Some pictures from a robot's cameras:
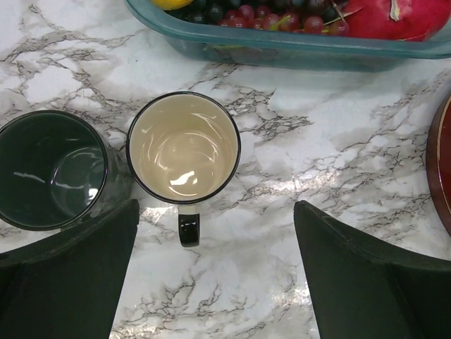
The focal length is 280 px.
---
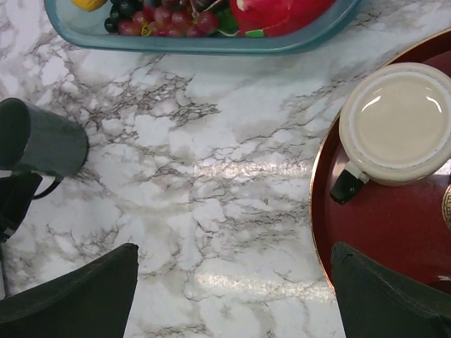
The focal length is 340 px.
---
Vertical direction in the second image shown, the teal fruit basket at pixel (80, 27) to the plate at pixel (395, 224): down.
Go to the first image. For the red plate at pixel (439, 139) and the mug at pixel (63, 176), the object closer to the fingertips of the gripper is the mug.
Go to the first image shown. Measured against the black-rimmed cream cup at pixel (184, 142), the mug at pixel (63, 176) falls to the left in the image.
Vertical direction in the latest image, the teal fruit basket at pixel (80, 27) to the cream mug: down.
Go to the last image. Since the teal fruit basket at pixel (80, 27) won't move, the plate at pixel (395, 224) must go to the left in the image to meet it.
